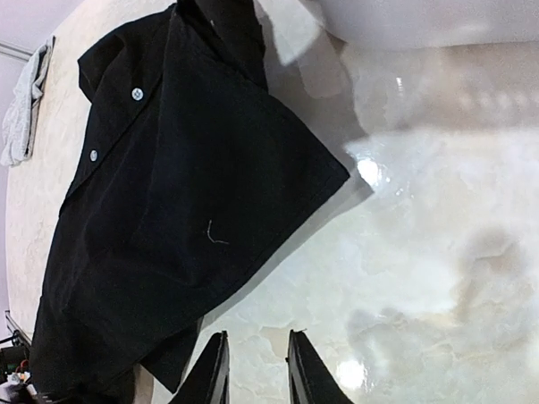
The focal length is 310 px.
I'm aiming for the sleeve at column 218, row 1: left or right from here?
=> left
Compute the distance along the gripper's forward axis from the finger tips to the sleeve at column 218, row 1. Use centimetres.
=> ~10.0 cm
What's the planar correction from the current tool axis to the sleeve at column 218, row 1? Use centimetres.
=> left 1.9 cm; up 11.7 cm
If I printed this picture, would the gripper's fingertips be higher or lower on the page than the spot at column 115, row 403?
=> higher
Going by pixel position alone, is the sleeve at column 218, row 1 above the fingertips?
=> yes
